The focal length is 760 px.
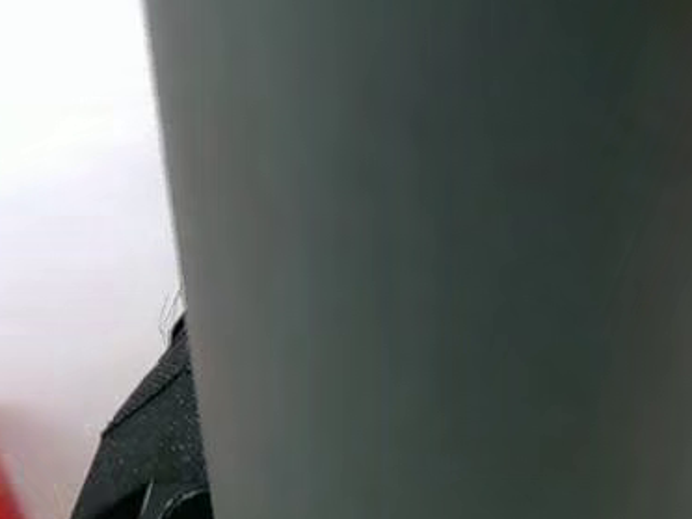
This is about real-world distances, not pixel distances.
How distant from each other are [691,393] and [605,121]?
20 millimetres

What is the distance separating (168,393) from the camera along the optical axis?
0.079 metres

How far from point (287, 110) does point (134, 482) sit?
0.125 ft

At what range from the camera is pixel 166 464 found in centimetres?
7.0

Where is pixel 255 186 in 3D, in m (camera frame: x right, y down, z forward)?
(-0.006, -0.005, 0.053)

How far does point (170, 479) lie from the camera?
6.8 cm

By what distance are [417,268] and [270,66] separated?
1.7cm

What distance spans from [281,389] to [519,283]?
0.78 inches

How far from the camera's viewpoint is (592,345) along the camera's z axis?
0.171ft

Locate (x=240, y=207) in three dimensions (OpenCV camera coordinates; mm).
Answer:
(-8, -4, 54)

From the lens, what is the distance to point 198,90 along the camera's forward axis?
5.2 cm

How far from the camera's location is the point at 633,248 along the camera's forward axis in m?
0.050

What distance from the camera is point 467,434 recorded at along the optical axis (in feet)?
0.181

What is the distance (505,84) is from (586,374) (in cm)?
2.1

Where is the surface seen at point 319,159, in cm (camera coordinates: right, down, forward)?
(-0.2, -0.7, 5.1)

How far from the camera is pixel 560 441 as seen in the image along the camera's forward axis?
54 mm

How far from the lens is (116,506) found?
68mm
